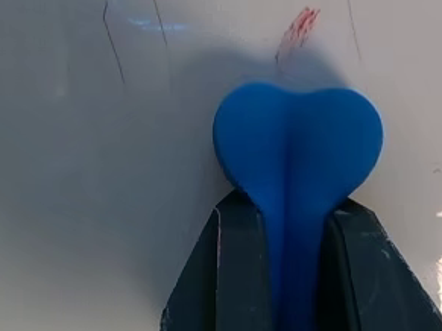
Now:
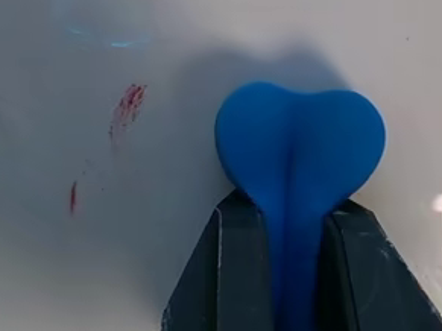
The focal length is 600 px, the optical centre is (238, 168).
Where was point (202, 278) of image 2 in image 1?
on the gripper
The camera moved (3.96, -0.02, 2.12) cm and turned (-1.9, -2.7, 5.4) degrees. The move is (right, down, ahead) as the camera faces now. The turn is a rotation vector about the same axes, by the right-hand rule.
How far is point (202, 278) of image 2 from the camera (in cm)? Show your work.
In image 1: it moves with the camera, so can't triangulate
Depth by eye ≈ 9.0 cm
